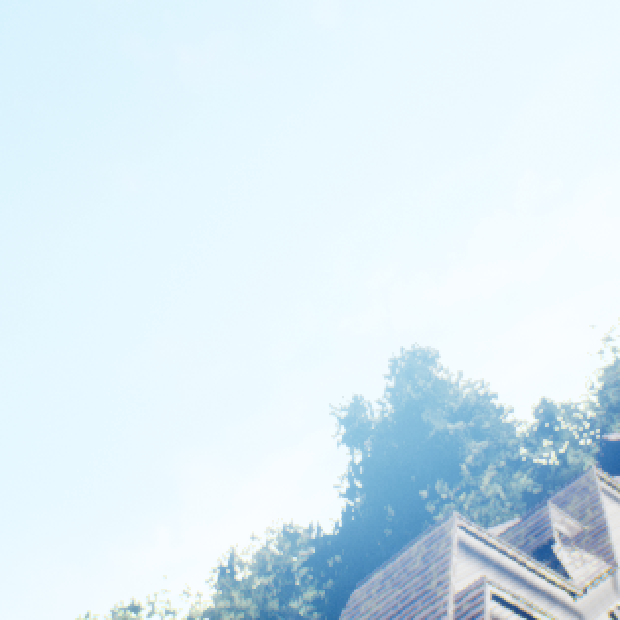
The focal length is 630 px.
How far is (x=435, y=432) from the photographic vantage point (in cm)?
7502

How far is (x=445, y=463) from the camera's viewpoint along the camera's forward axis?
7868cm

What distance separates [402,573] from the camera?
23.2 m

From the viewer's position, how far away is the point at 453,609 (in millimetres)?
19689

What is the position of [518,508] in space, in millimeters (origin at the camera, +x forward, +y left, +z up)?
(77733, -26363, -24792)

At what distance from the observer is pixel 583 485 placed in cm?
3348

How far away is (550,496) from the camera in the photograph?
35.3 meters

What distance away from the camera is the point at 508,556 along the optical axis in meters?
24.0

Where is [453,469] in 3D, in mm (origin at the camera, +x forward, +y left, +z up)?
(76956, -18055, -19614)

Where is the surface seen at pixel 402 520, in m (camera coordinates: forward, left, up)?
(72.43, -11.02, -24.09)

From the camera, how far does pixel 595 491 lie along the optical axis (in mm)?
32339

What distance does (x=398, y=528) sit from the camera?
7137cm
